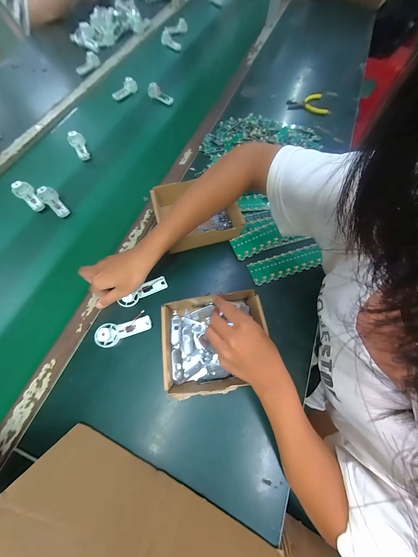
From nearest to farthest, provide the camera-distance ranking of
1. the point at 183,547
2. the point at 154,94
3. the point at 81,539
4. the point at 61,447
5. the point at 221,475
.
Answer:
the point at 81,539, the point at 183,547, the point at 61,447, the point at 221,475, the point at 154,94

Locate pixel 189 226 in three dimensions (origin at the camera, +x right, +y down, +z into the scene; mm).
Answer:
(-33, -89, 313)

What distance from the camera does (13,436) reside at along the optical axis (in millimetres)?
280

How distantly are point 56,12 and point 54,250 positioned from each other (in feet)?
2.845

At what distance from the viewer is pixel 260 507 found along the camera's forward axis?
26.2 cm

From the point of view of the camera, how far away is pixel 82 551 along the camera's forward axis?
17.4cm

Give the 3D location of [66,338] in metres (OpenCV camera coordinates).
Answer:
(-0.258, 0.109, 0.333)

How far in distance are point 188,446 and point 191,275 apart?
0.933ft

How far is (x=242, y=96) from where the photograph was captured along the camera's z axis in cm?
60.8

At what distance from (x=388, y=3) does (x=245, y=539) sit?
181.0 centimetres

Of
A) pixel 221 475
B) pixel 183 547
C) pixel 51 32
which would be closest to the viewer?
pixel 183 547

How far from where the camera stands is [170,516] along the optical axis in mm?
228

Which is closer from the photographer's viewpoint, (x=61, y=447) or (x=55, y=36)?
(x=61, y=447)

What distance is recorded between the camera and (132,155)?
759 millimetres

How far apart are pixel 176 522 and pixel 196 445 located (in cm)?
7.6

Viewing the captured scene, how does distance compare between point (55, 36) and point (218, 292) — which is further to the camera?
point (55, 36)

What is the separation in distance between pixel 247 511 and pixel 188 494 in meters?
0.087

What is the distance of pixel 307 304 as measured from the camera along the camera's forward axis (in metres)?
0.398

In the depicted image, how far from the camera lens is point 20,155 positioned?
0.506 metres

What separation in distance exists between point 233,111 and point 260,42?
0.490 m

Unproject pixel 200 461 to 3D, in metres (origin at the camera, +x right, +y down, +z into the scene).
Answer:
(-0.013, 0.280, 0.281)

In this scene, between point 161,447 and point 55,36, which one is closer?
point 161,447

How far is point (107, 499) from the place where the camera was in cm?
21.7
